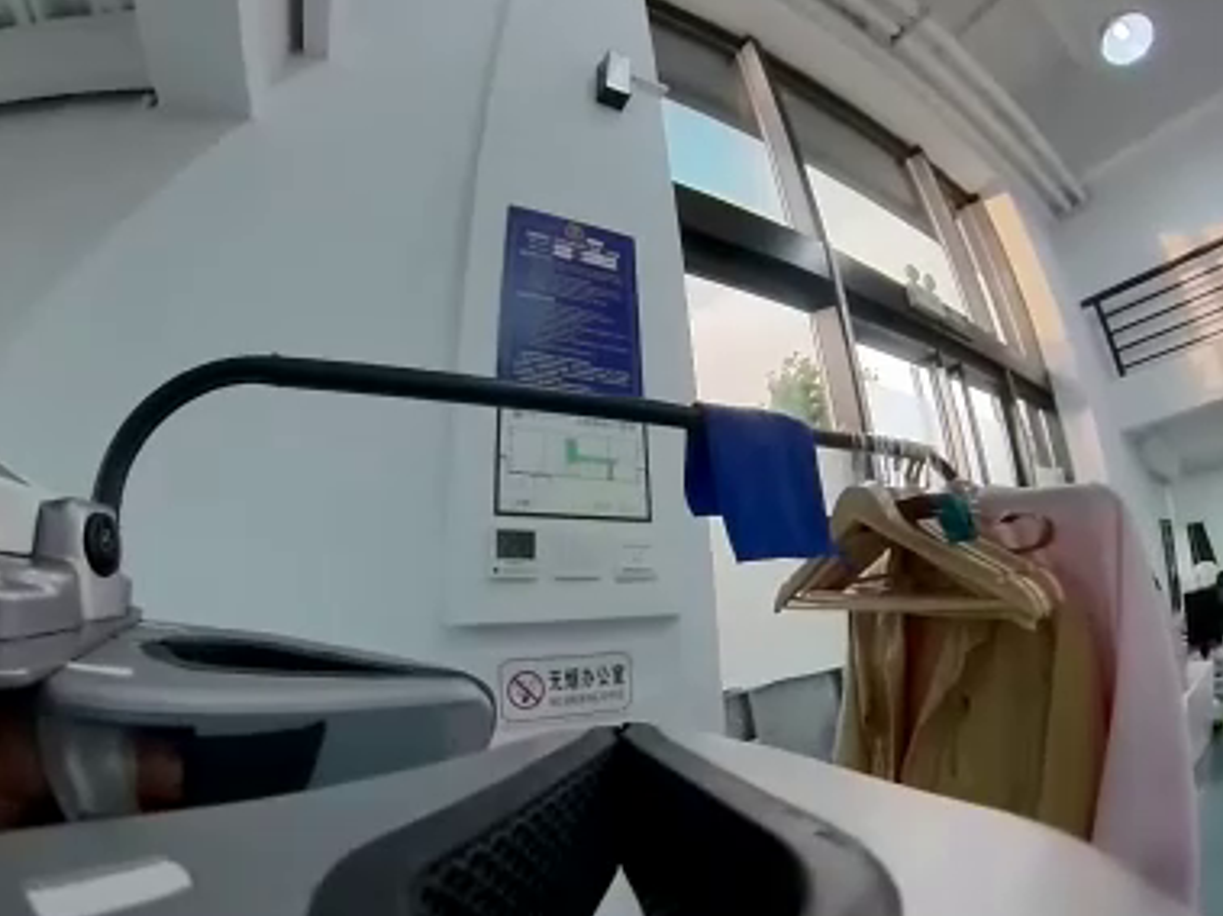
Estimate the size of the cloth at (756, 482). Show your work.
Physical size ≈ 15.6 cm
Edges: (756, 411), (756, 559)
Size in pixels = 559 − 411 = 148 px
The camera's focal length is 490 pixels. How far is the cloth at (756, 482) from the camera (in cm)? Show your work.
Distance = focal length × physical size / size in pixels = 490 × 15.6 / 148 = 51.6 cm
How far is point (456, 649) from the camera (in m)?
0.757
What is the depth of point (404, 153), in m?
0.892
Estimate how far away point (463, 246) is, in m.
0.901
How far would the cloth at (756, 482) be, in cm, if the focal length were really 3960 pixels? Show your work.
Distance = focal length × physical size / size in pixels = 3960 × 15.6 / 148 = 417.4 cm
